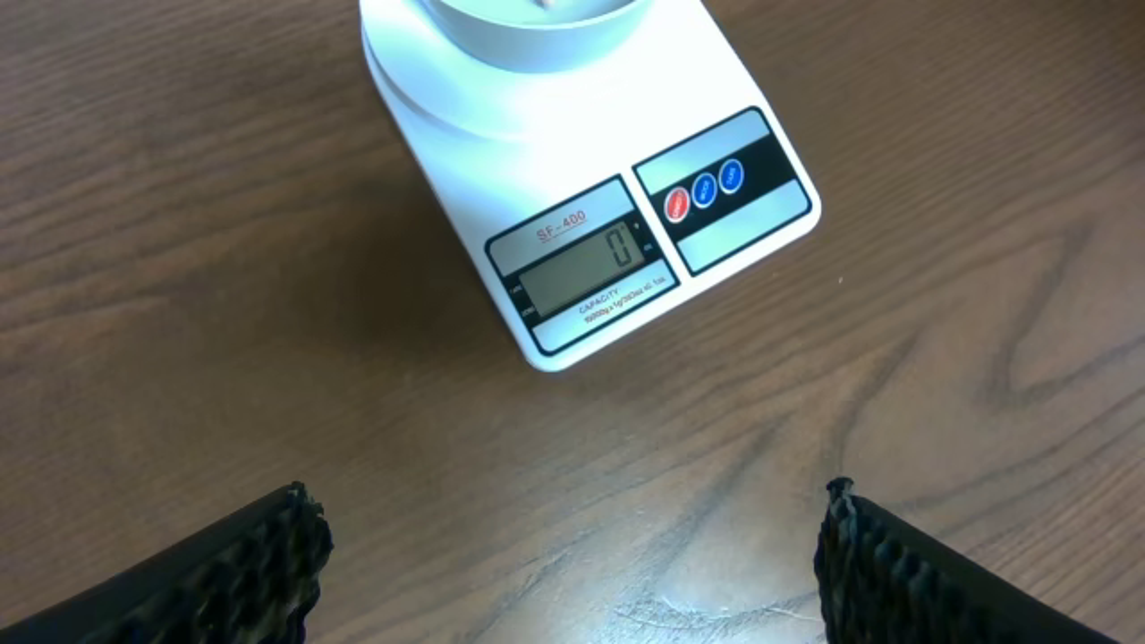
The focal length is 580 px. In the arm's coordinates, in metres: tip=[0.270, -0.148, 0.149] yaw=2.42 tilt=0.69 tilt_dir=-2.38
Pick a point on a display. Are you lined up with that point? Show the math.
Display: pixel (605, 256)
Going straight down, the gripper lands at: (547, 484)
Gap right in the picture ~ 0.023 m
Gap up in the picture ~ 0.095 m
Picture right, in the arm's axes = (cos(yaw), sin(yaw)) = (cos(2.42), sin(2.42)) = (-0.751, 0.661)
Picture up, in the arm's axes = (-sin(yaw), cos(yaw)) = (-0.661, -0.751)
Move = gap right * picture right + gap up * picture up = 0.023 * (-0.751, 0.661) + 0.095 * (-0.661, -0.751) = (-0.080, -0.056) m
New position = tip + move = (0.270, -0.148) + (-0.080, -0.056) = (0.190, -0.204) m
Distance to move = sqrt((-0.080)**2 + (-0.056)**2) = 0.098 m
Lined up (within 0.02 m)? 0.098 >= 0.02, so no
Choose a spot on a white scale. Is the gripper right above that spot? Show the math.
White scale: pixel (614, 170)
Going straight down, the gripper lands at: (547, 484)
Gap right in the picture ~ 0.027 m
Gap up in the picture ~ 0.133 m
Picture right, in the arm's axes = (cos(yaw), sin(yaw)) = (cos(2.42), sin(2.42)) = (-0.751, 0.661)
Picture up, in the arm's axes = (-sin(yaw), cos(yaw)) = (-0.661, -0.751)
Move = gap right * picture right + gap up * picture up = 0.027 * (-0.751, 0.661) + 0.133 * (-0.661, -0.751) = (-0.108, -0.082) m
New position = tip + move = (0.270, -0.148) + (-0.108, -0.082) = (0.162, -0.230) m
Distance to move = sqrt((-0.108)**2 + (-0.082)**2) = 0.136 m
Lined up (within 0.02 m)? 0.136 >= 0.02, so no
